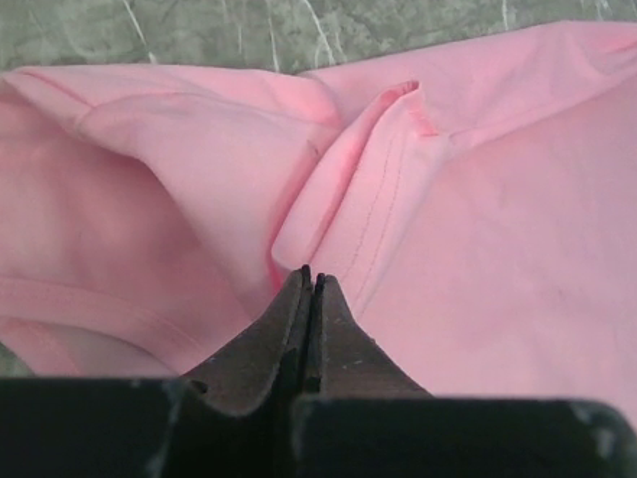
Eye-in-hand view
**Distance of the spot at pixel (171, 191) from the lens? Answer in inches. Answer in a sentence.**
The depth of the spot at pixel (171, 191) is 8.1 in.

**From this vantage point, how far off is the spot at pixel (386, 159)? Answer in inches. Answer in a sentence.**
The camera is separated from the spot at pixel (386, 159) by 9.9 in.

**How far is the spot at pixel (176, 46) from me, looking through this camera? Answer in inches. Answer in a sentence.**
The estimated depth of the spot at pixel (176, 46) from the camera is 10.0 in.

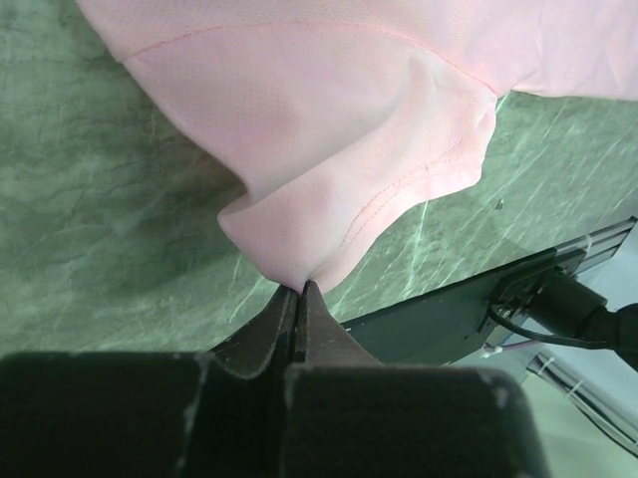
**Distance of the spot at pixel (329, 209) from the lens? Answer in inches. Answer in a sentence.**
The depth of the spot at pixel (329, 209) is 6.2 in.

**From this vantage point, how far off is the spot at pixel (628, 320)? Answer in inches. Answer in a sentence.**
The camera is separated from the spot at pixel (628, 320) by 14.2 in.

**How far is the spot at pixel (291, 58) from me, looking through this camera? Answer in inches. Answer in a sentence.**
The estimated depth of the spot at pixel (291, 58) from the camera is 5.2 in.

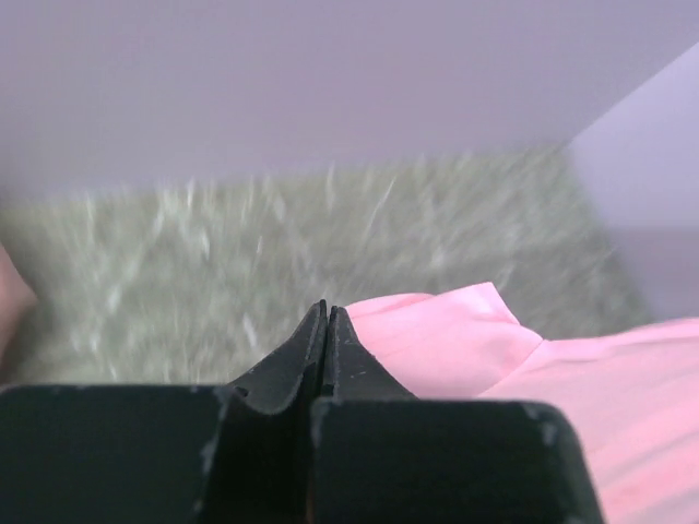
**Distance of the spot at pixel (82, 59) from the lens? Answer in inches. Answer in a sentence.**
The depth of the spot at pixel (82, 59) is 11.7 in.

**From this vantage point, how far off is the spot at pixel (297, 221)? Answer in inches. Answer in a sentence.**
The camera is separated from the spot at pixel (297, 221) by 21.1 in.

**How far is the spot at pixel (286, 43) from me, looking through this camera? Answer in inches. Answer in a sentence.**
The estimated depth of the spot at pixel (286, 43) from the camera is 13.7 in.

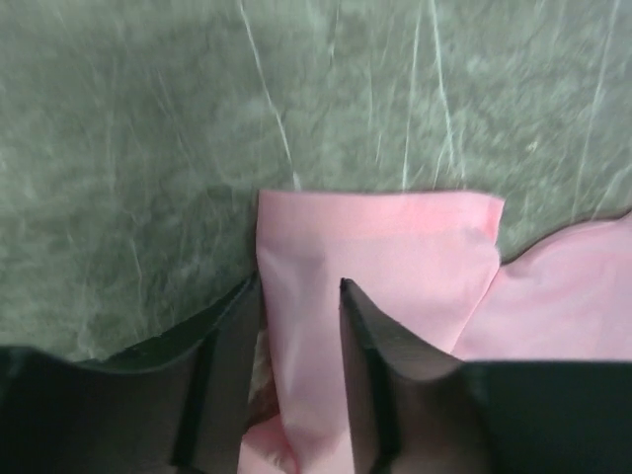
**Distance of the spot at pixel (37, 258) from the lens? Answer in inches. Answer in a sentence.**
The depth of the spot at pixel (37, 258) is 4.5 in.

**From this vantage point, how far off is the spot at pixel (378, 39)? Answer in inches. Answer in a sentence.**
The camera is separated from the spot at pixel (378, 39) by 6.6 in.

**How far is the spot at pixel (22, 39) from me, looking through this camera? Answer in inches. Answer in a sentence.**
The estimated depth of the spot at pixel (22, 39) from the camera is 4.1 in.

